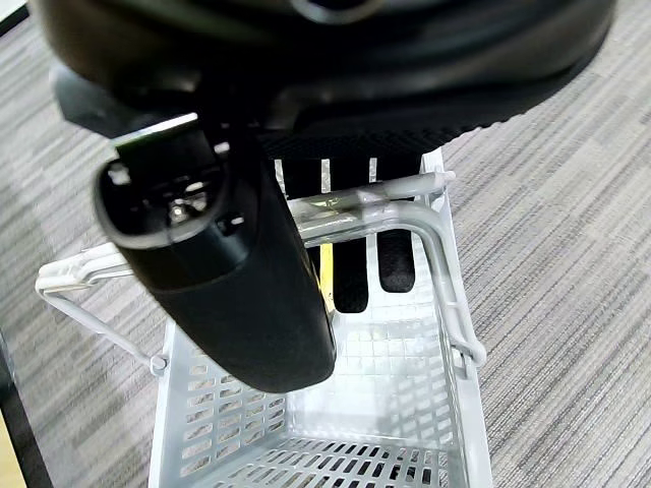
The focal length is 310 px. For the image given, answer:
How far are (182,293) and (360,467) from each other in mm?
318

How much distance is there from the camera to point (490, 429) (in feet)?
1.642

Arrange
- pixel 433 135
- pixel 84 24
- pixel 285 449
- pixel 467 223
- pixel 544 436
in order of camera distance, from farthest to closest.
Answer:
pixel 467 223 > pixel 544 436 > pixel 285 449 > pixel 433 135 > pixel 84 24

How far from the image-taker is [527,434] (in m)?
0.488

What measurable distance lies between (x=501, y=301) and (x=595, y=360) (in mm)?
163

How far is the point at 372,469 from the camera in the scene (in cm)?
29.1

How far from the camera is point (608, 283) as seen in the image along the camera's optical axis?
54.1cm

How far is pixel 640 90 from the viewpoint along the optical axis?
664 mm

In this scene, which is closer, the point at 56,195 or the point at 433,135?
the point at 433,135

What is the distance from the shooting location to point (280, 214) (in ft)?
0.210

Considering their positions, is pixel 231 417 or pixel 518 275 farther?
pixel 518 275

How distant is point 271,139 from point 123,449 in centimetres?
80.9

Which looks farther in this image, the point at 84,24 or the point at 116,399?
the point at 116,399

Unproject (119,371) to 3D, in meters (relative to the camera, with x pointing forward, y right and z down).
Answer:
(0.689, -0.461, 0.264)

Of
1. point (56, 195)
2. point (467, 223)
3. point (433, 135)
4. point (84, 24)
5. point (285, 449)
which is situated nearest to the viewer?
point (84, 24)

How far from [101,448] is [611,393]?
95.5cm

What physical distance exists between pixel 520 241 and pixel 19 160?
161.9cm

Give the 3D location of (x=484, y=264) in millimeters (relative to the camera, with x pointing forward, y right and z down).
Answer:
(598, 313, 21)

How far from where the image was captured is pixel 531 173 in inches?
25.44

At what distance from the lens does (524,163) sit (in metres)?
0.659

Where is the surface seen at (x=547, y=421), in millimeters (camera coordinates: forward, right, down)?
(488, 358, 268)

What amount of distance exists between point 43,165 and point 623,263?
1.639 meters

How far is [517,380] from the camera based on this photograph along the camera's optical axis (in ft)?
1.697
